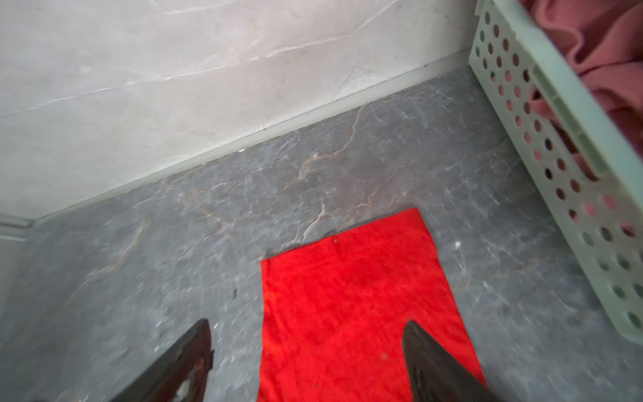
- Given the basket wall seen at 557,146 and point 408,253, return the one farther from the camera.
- Looks like point 408,253.
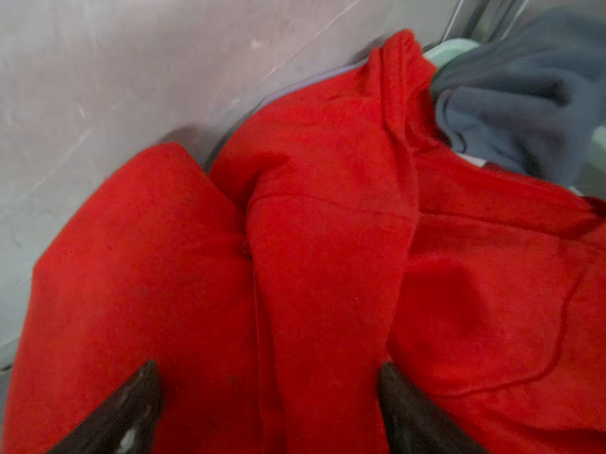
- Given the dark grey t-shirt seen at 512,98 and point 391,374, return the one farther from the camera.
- Looks like the dark grey t-shirt seen at 512,98.
